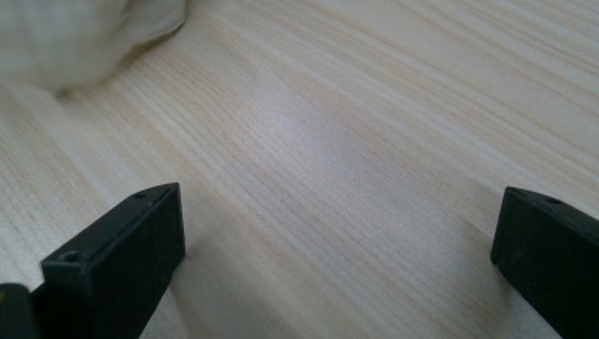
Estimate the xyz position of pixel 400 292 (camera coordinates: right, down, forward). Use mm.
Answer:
(28, 35, 93)

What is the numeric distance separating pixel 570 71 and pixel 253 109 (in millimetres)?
126

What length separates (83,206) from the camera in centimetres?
10.6

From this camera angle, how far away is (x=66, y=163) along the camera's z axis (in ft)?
0.374

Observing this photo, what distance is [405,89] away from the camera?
127mm

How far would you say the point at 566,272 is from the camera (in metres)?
0.063

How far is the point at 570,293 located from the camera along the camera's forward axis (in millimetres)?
62

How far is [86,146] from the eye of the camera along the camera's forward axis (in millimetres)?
117

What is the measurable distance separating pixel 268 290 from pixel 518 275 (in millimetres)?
63

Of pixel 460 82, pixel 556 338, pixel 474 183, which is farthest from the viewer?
pixel 460 82

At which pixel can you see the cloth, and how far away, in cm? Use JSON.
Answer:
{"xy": [74, 25], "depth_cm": 11.5}

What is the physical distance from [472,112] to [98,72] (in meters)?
0.144

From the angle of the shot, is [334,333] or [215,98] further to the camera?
[215,98]

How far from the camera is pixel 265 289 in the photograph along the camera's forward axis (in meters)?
0.094

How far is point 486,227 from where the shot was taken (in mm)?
101

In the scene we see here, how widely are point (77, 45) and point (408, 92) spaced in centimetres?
12.2

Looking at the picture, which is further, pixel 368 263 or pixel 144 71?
pixel 144 71

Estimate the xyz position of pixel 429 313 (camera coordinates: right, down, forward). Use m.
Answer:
(0.036, 0.039, 0.090)
